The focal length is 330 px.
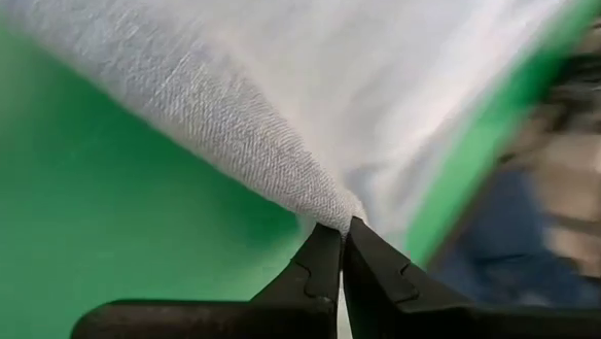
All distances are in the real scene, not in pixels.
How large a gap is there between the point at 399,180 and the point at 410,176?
12 mm

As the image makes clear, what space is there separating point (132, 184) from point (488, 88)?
0.265 metres

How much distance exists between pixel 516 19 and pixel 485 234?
0.453 metres

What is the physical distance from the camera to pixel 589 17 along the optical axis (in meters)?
0.323

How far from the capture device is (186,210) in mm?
160

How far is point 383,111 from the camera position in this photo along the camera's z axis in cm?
20.7

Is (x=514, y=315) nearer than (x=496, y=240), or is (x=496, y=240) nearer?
(x=514, y=315)

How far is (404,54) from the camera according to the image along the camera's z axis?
0.206 meters

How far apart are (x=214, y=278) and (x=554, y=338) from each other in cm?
16.3

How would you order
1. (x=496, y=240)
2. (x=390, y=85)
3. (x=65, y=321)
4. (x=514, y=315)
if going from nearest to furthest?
1. (x=514, y=315)
2. (x=65, y=321)
3. (x=390, y=85)
4. (x=496, y=240)

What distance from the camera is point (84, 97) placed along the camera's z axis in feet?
0.427

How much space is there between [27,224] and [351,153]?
15.9cm

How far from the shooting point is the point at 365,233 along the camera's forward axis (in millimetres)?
90

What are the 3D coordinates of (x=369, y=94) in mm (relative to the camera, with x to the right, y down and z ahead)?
(41, -45, 199)

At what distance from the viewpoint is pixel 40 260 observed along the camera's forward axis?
134mm

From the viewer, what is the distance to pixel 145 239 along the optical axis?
15.3 centimetres

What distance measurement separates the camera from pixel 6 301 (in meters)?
0.131

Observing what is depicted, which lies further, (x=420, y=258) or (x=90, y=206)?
(x=420, y=258)

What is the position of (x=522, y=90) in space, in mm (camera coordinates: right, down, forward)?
(200, -72, 301)

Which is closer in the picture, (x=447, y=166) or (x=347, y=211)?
(x=347, y=211)

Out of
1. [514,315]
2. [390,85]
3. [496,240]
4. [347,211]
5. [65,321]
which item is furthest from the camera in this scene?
[496,240]

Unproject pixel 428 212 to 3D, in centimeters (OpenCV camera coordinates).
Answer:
(10.2, 3.5, 26.6)

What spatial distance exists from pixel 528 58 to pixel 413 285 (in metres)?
0.311
